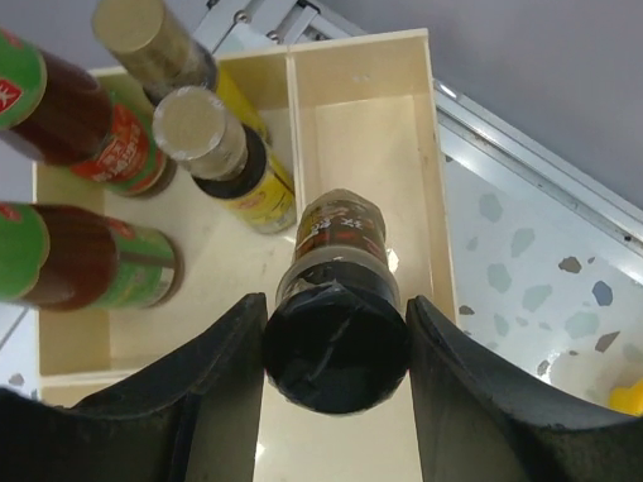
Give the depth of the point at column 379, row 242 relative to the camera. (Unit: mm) ~183 mm
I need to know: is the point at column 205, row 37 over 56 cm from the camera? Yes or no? no
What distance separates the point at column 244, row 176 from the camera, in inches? ~9 in
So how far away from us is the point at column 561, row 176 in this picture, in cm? ~34 cm
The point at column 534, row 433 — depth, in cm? ~5 cm
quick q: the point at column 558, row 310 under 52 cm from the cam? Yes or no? yes
